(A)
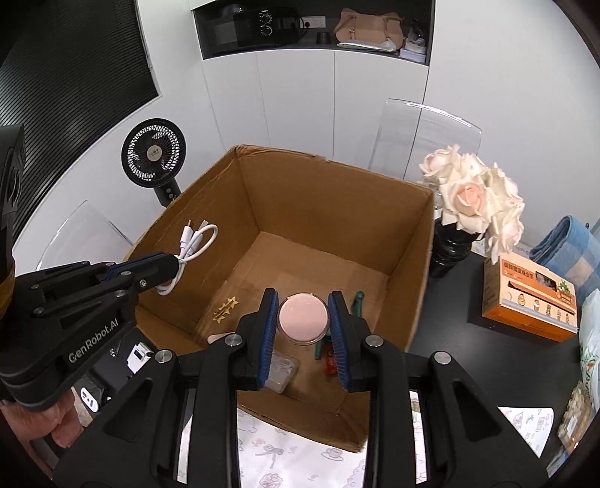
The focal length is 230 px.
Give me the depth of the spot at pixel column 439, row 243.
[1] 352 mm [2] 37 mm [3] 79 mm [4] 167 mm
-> 1
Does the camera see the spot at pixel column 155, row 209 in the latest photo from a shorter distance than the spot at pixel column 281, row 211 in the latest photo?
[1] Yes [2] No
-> 2
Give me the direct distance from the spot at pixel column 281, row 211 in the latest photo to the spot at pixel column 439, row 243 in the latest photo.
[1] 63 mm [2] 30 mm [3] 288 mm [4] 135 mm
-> 3
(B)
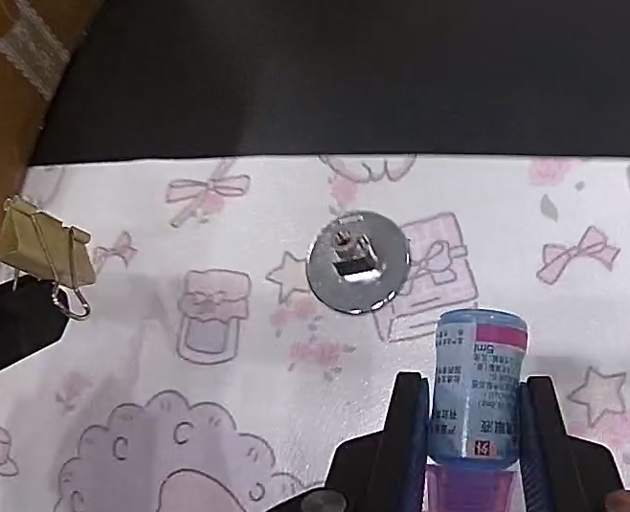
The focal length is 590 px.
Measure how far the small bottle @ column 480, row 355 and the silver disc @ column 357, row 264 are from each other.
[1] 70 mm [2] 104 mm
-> 2
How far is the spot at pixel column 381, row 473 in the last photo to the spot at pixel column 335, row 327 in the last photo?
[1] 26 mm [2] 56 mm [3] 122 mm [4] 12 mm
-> 3
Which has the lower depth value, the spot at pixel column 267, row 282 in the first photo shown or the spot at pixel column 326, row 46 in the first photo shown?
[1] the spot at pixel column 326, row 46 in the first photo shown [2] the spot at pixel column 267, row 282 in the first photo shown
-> 2
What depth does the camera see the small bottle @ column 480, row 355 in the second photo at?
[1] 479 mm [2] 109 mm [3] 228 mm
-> 2
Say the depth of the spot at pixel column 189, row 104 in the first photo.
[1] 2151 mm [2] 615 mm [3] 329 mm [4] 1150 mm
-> 4
